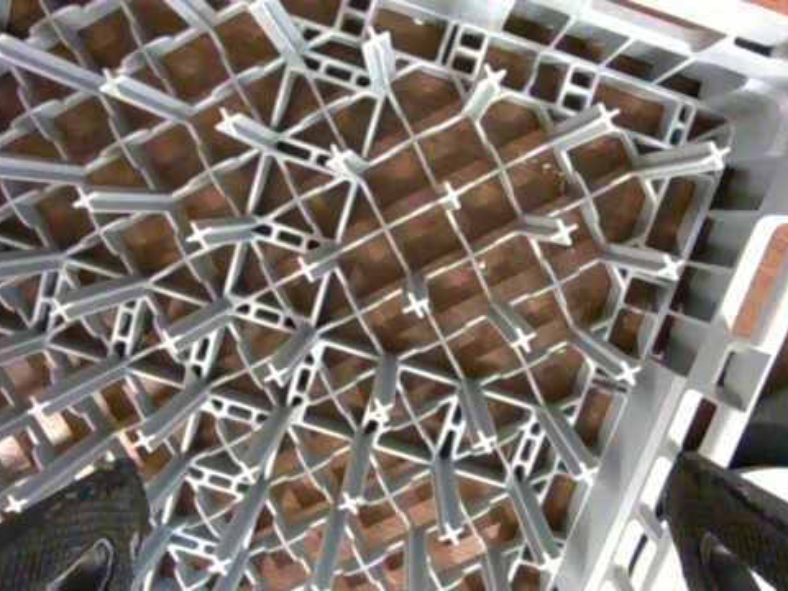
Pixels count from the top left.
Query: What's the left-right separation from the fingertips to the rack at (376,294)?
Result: 20 mm to the left
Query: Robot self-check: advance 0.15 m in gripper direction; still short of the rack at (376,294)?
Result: yes
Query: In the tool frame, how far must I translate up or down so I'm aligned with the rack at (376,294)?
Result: 74 mm down
